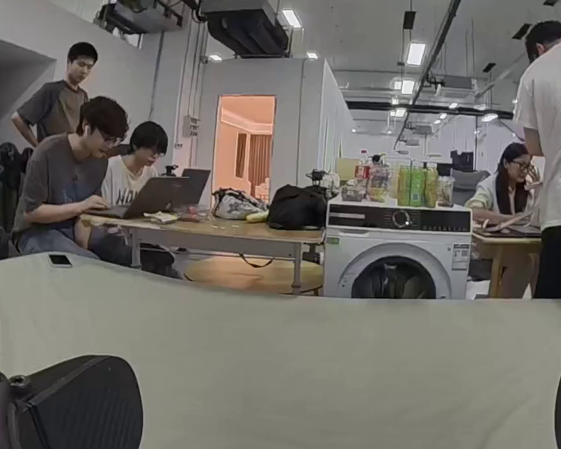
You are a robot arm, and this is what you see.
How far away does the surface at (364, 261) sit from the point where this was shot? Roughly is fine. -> 143cm.
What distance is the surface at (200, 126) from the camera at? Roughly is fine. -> 658cm.
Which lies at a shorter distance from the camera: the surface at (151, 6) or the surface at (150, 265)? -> The surface at (150, 265).
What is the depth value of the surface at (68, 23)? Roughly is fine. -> 435cm.
